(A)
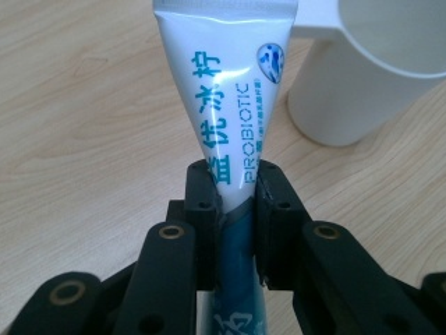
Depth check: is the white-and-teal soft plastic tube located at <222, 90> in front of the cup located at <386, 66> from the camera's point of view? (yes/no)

yes

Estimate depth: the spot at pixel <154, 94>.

Depth: 248 mm.

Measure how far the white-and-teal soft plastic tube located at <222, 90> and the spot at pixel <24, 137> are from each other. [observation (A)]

About 208 mm apart.

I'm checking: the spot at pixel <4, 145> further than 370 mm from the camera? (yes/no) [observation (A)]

no

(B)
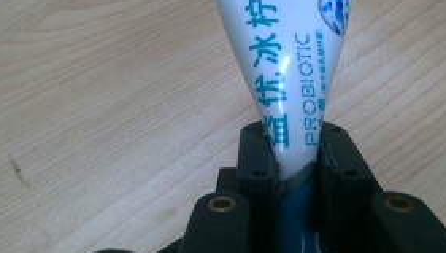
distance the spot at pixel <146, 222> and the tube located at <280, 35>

I'd say 124 mm.

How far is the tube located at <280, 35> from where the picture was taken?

It's about 84 mm away.

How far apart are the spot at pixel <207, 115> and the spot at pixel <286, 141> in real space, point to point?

Best guess: 96 mm.

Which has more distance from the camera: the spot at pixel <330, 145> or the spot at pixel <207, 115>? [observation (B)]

The spot at pixel <207, 115> is more distant.

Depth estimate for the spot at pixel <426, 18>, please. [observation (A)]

Estimated at 188 mm.

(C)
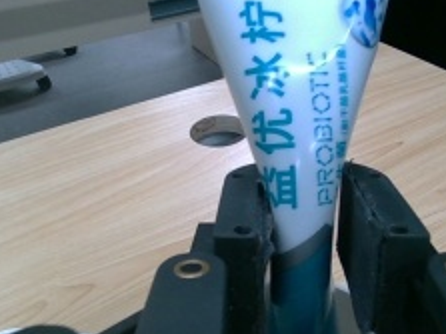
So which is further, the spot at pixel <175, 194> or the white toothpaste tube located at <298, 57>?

Farther: the spot at pixel <175, 194>

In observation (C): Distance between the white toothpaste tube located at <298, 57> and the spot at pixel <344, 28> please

~10 mm

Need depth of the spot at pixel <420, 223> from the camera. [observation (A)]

Maybe 235 mm.

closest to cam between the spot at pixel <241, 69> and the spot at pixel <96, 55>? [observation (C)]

It's the spot at pixel <241, 69>.

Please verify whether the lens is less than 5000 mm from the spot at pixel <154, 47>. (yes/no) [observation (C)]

yes

